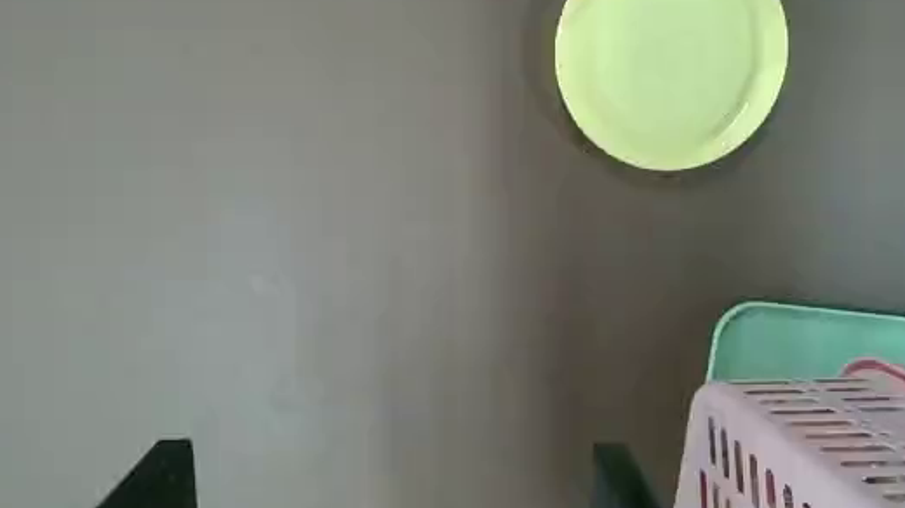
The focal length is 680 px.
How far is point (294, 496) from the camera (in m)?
0.589
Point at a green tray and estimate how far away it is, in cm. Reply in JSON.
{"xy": [768, 341], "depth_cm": 57.4}
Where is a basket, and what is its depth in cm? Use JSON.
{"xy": [860, 467], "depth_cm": 33.1}
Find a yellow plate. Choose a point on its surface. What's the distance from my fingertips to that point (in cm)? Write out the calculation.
Where the fingertips would meet: at (397, 453), depth ≈ 15.6 cm
Yellow plate: at (670, 46), depth ≈ 54.3 cm
Forward = object depth − fingertip depth = 54.3 − 15.6 = 38.7 cm
Right of the fingertips ≈ 20.0 cm
Down from the fingertips ≈ -20.3 cm
Total distance = √(forward² + right² + down²) = √(38.7² + 20.0² + (-20.3)²) = 48.1 cm
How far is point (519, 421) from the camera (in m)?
0.584
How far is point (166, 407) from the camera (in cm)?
57.7
